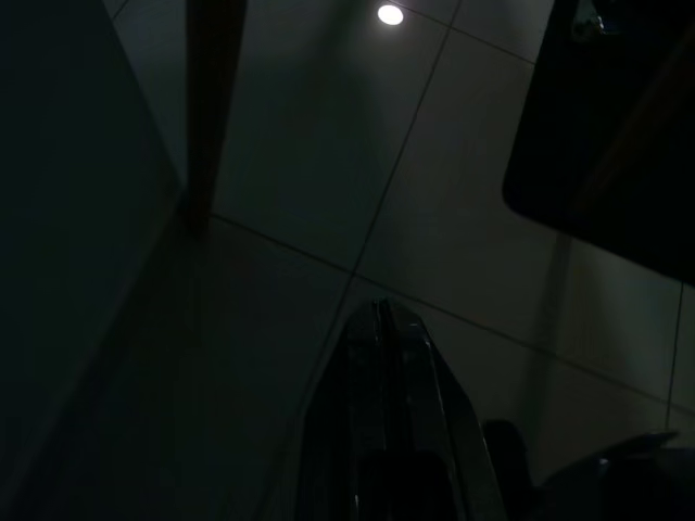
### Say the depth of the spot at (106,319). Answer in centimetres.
It's roughly 56.8 cm from the lens.

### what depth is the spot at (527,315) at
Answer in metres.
Around 0.768 m.

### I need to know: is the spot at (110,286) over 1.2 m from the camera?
no

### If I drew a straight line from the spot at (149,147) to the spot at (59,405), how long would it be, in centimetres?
Estimated: 33.9 cm.

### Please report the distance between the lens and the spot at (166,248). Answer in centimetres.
I'd estimate 68.8 cm.

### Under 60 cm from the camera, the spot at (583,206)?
no

